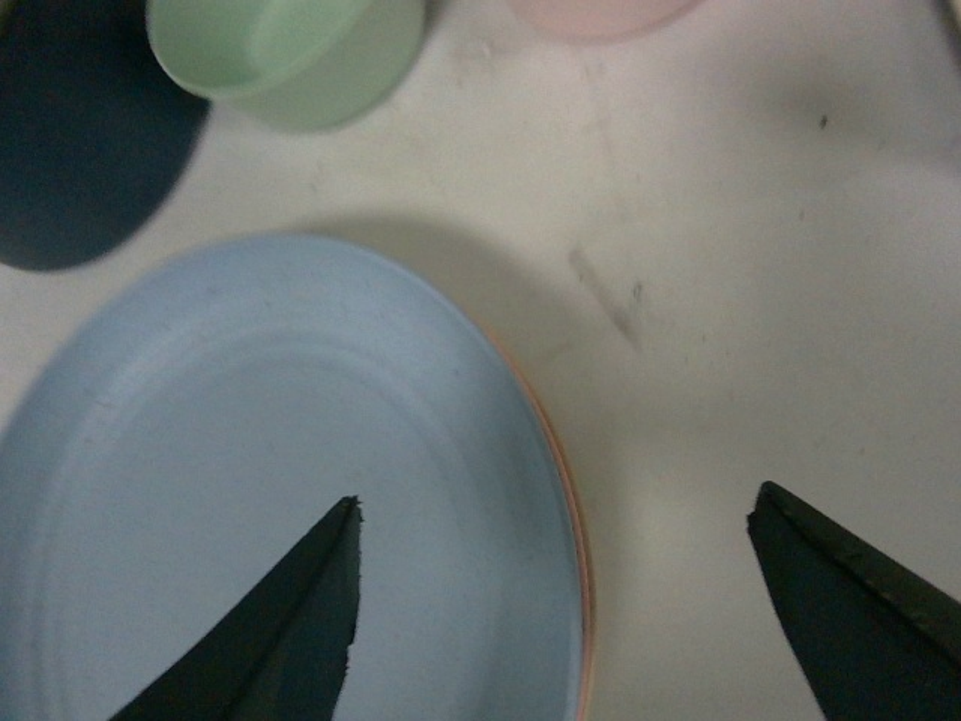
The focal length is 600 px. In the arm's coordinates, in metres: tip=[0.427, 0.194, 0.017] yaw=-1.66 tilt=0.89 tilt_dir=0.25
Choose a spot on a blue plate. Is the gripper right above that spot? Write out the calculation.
Blue plate: pixel (256, 467)
Going straight down, the gripper lands at: (616, 524)
Gap right in the picture ≈ -0.129 m
Gap up in the picture ≈ 0.020 m
Picture right, in the arm's axes = (cos(yaw), sin(yaw)) = (cos(-1.66), sin(-1.66)) = (-0.089, -0.996)
Picture up, in the arm's axes = (-sin(yaw), cos(yaw)) = (0.996, -0.089)
Move = gap right * picture right + gap up * picture up = -0.129 * (-0.089, -0.996) + 0.020 * (0.996, -0.089) = (0.031, 0.127) m
Target = tip + move = (0.427, 0.194) + (0.031, 0.127) = (0.458, 0.321) m
Length of the move = sqrt(0.031^2 + 0.127^2) = 0.131 m
Lined up (within 0.02 m)? 0.131 >= 0.02, so no
